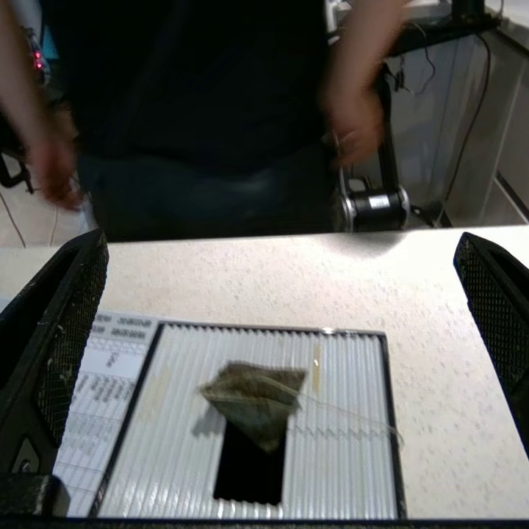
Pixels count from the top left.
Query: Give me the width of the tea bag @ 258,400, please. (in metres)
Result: About 0.039 metres
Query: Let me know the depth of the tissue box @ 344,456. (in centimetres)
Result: About 21.8 centimetres
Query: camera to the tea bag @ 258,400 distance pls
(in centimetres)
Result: About 23.1 centimetres
